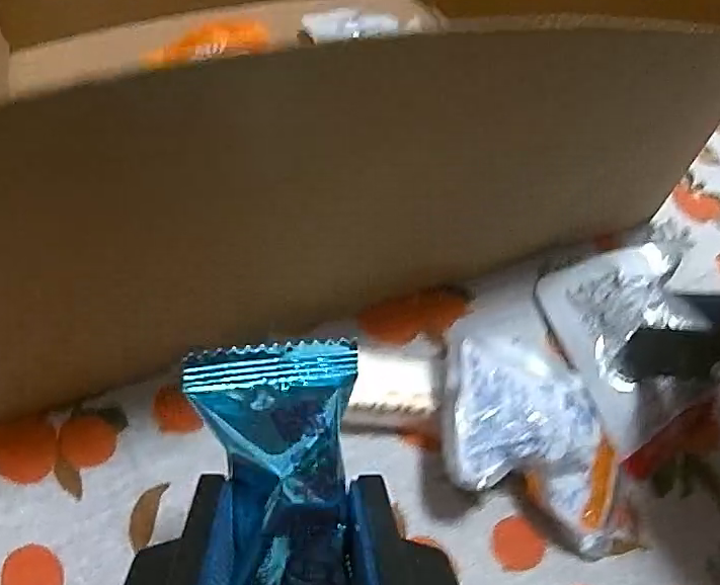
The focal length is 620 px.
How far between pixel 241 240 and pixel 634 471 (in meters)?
0.17

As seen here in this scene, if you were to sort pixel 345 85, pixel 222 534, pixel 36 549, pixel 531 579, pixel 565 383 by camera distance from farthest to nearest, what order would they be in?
pixel 565 383
pixel 531 579
pixel 36 549
pixel 345 85
pixel 222 534

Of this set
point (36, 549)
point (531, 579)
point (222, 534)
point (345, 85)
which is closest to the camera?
point (222, 534)

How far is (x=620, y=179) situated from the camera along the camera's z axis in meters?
0.24

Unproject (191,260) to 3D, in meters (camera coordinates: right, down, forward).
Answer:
(-0.043, -0.009, 0.157)

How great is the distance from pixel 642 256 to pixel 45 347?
231 mm

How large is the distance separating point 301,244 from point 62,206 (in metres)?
0.07

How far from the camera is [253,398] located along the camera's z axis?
119mm

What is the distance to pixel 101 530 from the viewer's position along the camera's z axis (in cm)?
16.6

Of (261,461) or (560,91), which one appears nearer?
(261,461)

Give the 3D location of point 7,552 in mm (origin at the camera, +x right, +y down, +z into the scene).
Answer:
(-106, 78, 155)

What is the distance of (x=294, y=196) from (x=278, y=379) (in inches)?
2.04

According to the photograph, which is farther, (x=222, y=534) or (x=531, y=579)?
(x=531, y=579)

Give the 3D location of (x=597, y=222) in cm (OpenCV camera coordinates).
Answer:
(10.6, -3.2, 26.2)

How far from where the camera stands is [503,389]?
200 millimetres

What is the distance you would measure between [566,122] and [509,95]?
33 mm

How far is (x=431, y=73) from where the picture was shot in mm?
137

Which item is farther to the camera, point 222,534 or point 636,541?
point 636,541

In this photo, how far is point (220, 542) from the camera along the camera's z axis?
0.327ft

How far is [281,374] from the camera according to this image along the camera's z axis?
122 mm

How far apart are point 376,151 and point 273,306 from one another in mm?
66

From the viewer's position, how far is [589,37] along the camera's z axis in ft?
0.49

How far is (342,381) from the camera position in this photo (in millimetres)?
125
